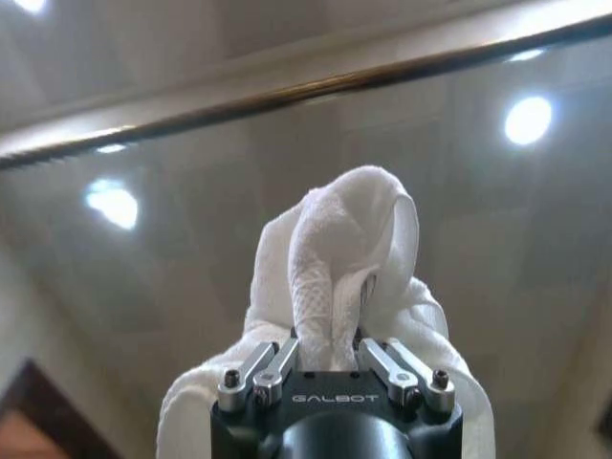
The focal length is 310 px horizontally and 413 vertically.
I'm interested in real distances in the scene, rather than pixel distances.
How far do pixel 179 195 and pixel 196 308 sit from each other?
0.406 m

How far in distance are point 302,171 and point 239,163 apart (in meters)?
0.193

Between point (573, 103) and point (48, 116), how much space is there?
1.486 m

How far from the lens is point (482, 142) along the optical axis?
2.873 ft

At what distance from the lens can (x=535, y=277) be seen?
1083 mm

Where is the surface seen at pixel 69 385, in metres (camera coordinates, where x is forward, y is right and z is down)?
(1.330, -1.035, 0.481)

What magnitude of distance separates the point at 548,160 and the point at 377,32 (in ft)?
1.895

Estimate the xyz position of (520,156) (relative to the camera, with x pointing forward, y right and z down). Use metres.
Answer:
(0.887, 0.606, -0.174)

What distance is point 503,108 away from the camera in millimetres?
831

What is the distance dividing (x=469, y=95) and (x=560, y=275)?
640 millimetres

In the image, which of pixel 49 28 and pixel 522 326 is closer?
pixel 49 28

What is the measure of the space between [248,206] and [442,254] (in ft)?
2.191

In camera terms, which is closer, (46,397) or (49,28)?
(49,28)

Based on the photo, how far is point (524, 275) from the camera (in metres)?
1.083

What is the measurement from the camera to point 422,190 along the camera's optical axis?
3.133 ft

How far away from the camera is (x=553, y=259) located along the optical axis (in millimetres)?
1044

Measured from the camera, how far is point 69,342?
53.06 inches

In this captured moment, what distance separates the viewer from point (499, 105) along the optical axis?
0.828 metres

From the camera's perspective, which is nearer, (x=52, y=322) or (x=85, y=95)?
(x=85, y=95)

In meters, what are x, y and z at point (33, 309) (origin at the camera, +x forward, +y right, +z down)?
(1.226, -1.094, 0.215)

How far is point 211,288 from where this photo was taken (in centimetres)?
120.1
